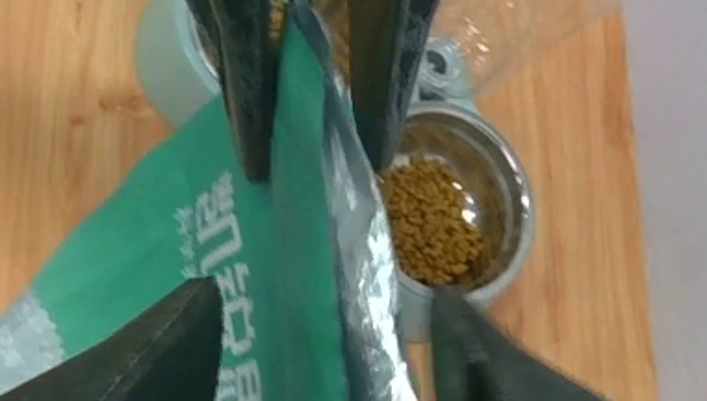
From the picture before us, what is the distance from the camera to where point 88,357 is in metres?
0.11

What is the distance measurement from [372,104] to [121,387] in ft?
0.27

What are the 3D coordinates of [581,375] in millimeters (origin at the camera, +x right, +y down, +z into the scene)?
(171, 131, 593)

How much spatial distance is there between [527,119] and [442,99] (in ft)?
0.42

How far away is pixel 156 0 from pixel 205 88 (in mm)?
73

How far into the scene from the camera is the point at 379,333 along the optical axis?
13.7cm

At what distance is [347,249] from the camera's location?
14.2cm

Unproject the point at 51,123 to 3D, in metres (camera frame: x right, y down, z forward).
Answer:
(-0.180, -0.046, 0.474)

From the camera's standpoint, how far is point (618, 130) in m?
0.67

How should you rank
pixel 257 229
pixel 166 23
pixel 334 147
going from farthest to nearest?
pixel 166 23, pixel 257 229, pixel 334 147

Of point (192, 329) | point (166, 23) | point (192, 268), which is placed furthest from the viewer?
point (166, 23)

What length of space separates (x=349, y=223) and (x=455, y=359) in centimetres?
4.0

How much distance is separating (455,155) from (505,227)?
2.39 inches

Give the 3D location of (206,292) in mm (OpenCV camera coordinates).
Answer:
(-25, 16, 139)

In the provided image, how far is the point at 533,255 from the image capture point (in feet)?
1.98

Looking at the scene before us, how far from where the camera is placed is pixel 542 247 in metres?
0.61

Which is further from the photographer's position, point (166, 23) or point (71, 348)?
point (166, 23)

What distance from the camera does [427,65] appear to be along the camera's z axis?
21.08 inches

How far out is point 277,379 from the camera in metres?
0.16

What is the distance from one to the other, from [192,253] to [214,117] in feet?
0.11

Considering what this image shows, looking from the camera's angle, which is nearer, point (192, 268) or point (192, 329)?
point (192, 329)

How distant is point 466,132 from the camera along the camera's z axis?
54.4cm

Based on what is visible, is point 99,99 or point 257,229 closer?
point 257,229
